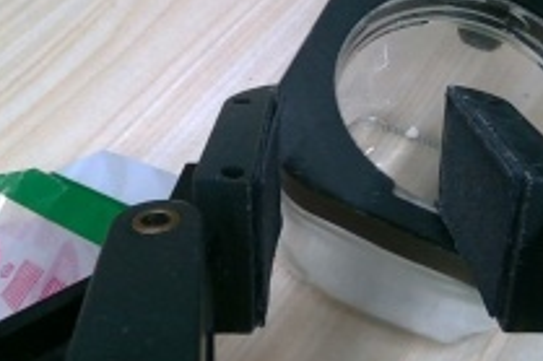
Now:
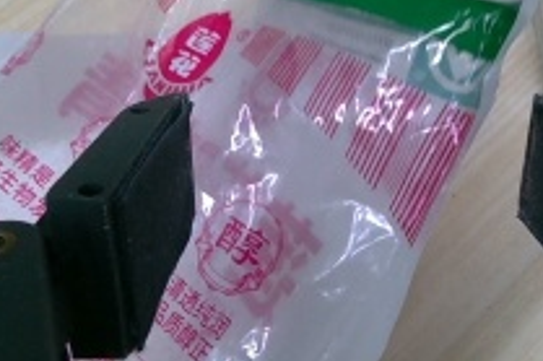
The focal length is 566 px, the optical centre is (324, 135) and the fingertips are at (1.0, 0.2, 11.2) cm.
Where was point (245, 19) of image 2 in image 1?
[9, 250]
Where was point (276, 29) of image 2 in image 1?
[37, 265]
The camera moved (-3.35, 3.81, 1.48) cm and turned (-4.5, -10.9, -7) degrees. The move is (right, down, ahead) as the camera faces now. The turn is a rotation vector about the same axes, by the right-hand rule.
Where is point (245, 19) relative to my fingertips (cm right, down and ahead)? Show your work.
Match in image 1: (9, 250)
Lens distortion: small
Without the rotation = (9, 250) rotated by (4.5, 10.9, 7) degrees = (132, 168)
Disparity in y = 168 - 19 = 149 px
Pixels from centre = 168 - 135 = 33 px
Depth = (focal length * move down - pixels from centre * move ahead) / disparity = (566 * 3.81 - 33 * 1.48) / 149 = (2156.46 - 48.84) / 149 = 2107.62 / 149 = 14.1 cm
Right of the camera = (x - centre x) * depth / focal length = (245 - 324) * 14.1 / 566 = -2.0 cm
Down from the camera = (y - centre y) * depth / focal length = (19 - 135) * 14.1 / 566 = -2.9 cm
Offset = (right, down, depth) - fingertips = (-2.0, -2.9, 14.1) - (1.0, 0.2, 11.2) = (-3.0, -3.1, 2.9) cm
If I closed now, would that point be between the fingertips? no
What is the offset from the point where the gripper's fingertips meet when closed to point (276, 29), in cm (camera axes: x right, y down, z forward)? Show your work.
Match in image 1: (37, 265)
Lens distortion: small
Without the rotation = (37, 265) rotated by (4.5, 10.9, 7) degrees = (155, 185)
Disparity in y = 185 - 29 = 156 px
Pixels from centre = 185 - 135 = 50 px
Depth = (focal length * move down - pixels from centre * move ahead) / disparity = (566 * 3.81 - 50 * 1.48) / 156 = (2156.46 - 74) / 156 = 2082.46 / 156 = 13.3 cm
Right of the camera = (x - centre x) * depth / focal length = (276 - 324) * 13.3 / 566 = -1.1 cm
Down from the camera = (y - centre y) * depth / focal length = (29 - 135) * 13.3 / 566 = -2.5 cm
Offset = (right, down, depth) - fingertips = (-1.1, -2.5, 13.3) - (1.0, 0.2, 11.2) = (-2.1, -2.7, 2.1) cm
If I closed now, would that point be between the fingertips? no
